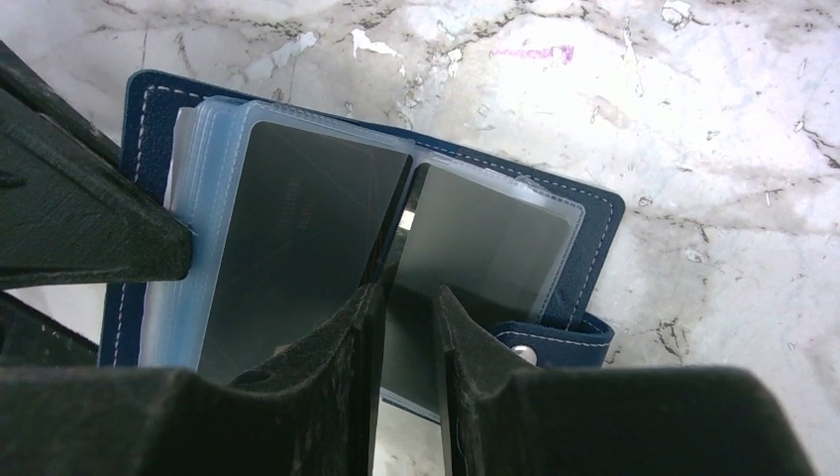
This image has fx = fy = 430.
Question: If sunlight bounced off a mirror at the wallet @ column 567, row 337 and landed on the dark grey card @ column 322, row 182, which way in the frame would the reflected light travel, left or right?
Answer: left

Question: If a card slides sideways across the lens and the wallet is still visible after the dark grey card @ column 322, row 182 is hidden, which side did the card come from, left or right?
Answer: left

